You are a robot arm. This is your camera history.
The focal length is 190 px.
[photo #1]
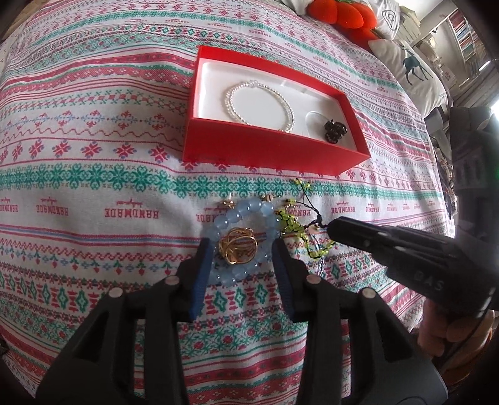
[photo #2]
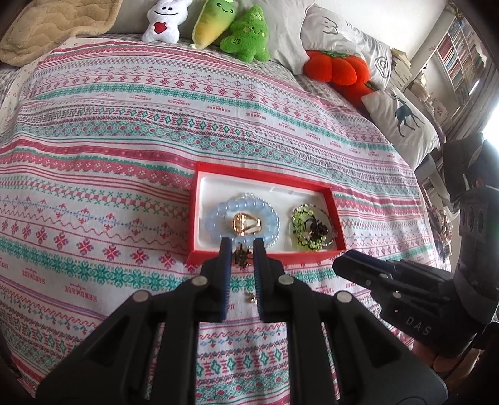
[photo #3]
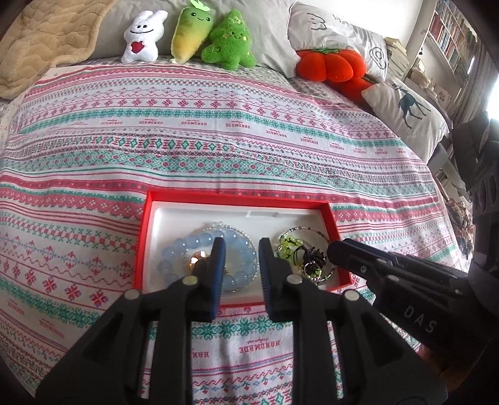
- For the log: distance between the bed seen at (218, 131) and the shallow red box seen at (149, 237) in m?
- 0.205 m.
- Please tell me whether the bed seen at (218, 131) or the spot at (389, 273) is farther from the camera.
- The bed seen at (218, 131).
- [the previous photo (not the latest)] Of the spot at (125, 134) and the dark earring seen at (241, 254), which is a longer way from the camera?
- The spot at (125, 134).
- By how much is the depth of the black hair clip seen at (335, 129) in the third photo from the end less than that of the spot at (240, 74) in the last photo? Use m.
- 0.282 m.
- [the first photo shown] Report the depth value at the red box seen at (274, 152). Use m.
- 0.155 m.
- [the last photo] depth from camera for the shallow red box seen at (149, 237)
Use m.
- 0.141 m.
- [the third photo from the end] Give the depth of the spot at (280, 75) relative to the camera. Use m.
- 0.171 m.
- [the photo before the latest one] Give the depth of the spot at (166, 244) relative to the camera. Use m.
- 0.182 m.
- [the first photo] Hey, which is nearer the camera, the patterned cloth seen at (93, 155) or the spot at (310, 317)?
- The spot at (310, 317).
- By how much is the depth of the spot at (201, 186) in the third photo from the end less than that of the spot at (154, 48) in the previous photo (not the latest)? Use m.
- 0.139 m.
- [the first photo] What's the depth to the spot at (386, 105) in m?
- 0.354 m.
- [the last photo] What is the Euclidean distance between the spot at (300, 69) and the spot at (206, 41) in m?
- 0.395 m.
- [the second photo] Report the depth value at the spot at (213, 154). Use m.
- 0.260 m.
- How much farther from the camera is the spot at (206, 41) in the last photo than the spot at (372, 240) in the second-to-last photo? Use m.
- 0.115 m.
